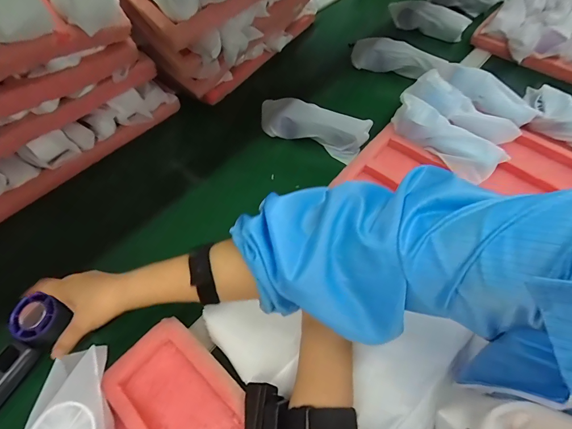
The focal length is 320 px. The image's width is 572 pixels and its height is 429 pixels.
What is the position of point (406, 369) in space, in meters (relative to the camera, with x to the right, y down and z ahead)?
(0.131, 0.167, 0.365)

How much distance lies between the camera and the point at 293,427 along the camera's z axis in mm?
311

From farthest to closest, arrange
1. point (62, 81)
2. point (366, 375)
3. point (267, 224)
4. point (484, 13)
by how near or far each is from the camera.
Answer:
point (484, 13) > point (62, 81) > point (366, 375) > point (267, 224)

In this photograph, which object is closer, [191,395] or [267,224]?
[267,224]

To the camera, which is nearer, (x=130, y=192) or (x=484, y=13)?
(x=130, y=192)

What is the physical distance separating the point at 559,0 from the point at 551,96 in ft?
1.58

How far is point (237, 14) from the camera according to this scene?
1.768ft

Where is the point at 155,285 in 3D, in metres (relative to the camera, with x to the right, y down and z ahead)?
(-0.143, 0.077, 0.359)

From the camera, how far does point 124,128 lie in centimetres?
58.0

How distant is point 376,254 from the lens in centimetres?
26.8

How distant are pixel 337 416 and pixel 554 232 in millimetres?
237

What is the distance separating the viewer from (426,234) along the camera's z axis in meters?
0.26

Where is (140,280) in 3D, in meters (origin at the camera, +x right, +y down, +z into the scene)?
(-0.162, 0.072, 0.362)

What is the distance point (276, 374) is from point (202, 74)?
0.52 m

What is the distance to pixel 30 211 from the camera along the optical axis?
624mm

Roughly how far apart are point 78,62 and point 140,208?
335 millimetres

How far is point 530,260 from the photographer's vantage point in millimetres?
212

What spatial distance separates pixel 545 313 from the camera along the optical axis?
191mm

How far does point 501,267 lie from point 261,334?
0.902 ft

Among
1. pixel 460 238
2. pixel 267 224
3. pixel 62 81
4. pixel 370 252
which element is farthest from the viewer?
pixel 62 81

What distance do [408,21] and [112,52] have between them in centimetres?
72.6

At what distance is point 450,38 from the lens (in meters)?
0.82

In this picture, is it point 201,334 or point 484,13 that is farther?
point 484,13
